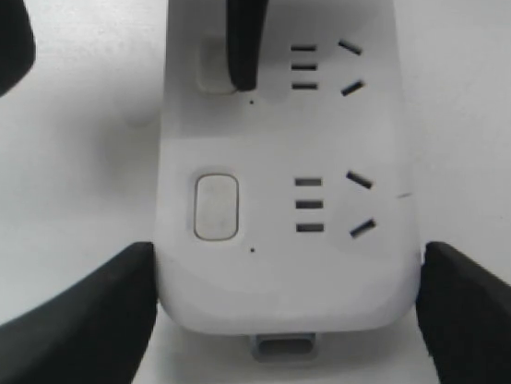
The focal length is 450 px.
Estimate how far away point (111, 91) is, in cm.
16.2
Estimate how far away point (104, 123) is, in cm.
15.8
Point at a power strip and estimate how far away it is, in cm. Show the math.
Position in the image: (285, 227)
Edges: (160, 153), (408, 153)
Apparent span = 408 - 160 = 248 px
Real span: about 7.1 cm
Distance from the camera = focal length * real span / apparent span = 450 * 7.1 / 248 = 12.9 cm
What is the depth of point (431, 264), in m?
0.117
